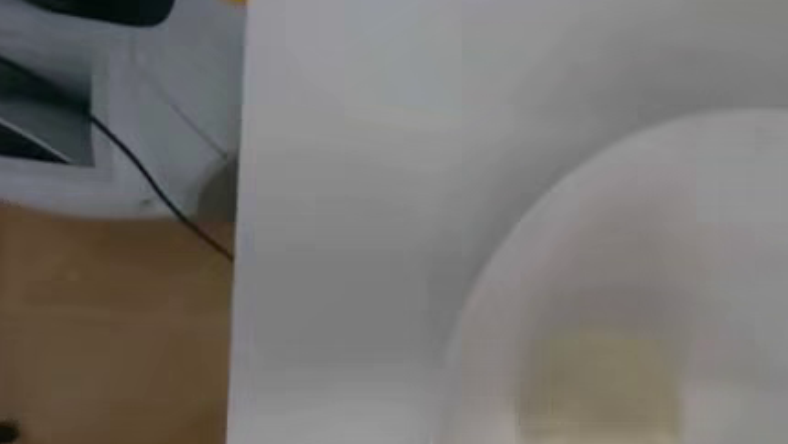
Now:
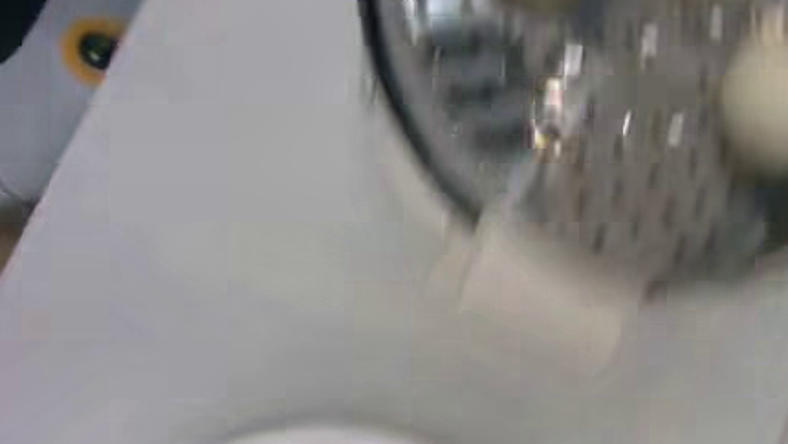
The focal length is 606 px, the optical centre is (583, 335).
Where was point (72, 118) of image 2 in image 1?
[243, 50]
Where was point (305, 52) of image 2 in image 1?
out of view
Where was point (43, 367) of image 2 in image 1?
[331, 139]
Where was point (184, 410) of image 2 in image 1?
[506, 158]
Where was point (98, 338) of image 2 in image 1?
[377, 85]
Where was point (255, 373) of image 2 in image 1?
[576, 86]
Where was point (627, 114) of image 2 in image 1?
out of view
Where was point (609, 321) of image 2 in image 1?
out of view
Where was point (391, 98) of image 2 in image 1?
out of view
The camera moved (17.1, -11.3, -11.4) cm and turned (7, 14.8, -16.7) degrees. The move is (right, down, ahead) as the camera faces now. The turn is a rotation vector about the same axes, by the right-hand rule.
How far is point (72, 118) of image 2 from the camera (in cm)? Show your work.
Match in image 1: (243, 50)
Lens distortion: too large to triangulate
Estimated depth ~ 76.7 cm
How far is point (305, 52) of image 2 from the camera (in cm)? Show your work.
Match in image 1: out of view, so can't triangulate
Estimated depth ~ 40.7 cm
